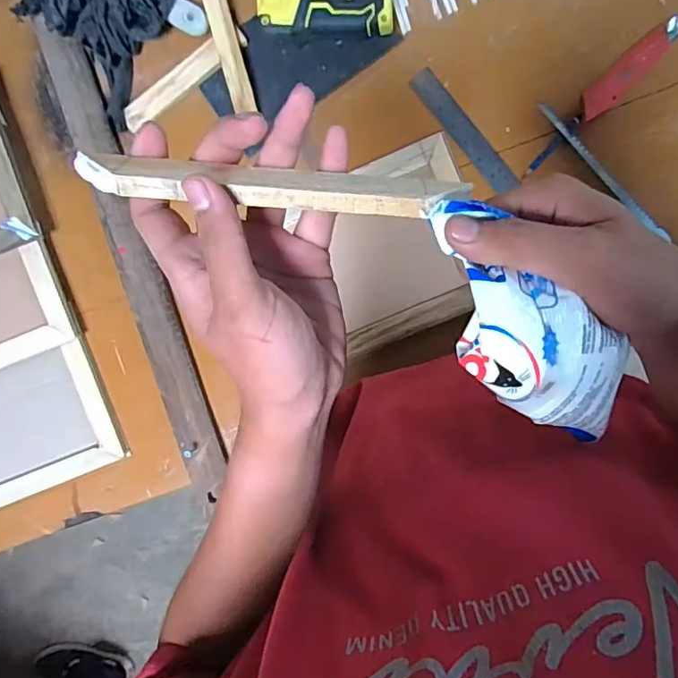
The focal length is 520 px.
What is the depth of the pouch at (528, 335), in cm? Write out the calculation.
Endpoints: (426, 215), (611, 415)
True size ≈ 13.3 cm
Apparent size = √((611 - 426)² + (415 - 215)²) = 272 px
Depth = focal length × true size / apparent size = 520 × 13.3 / 272 = 25.4 cm
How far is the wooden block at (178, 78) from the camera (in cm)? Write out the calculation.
Endpoints: (127, 127), (217, 50)
True size ≈ 14.3 cm
Apparent size = √((217 - 127)² + (127 - 50)²) = 118 px
Depth = focal length × true size / apparent size = 520 × 14.3 / 118 = 63.0 cm
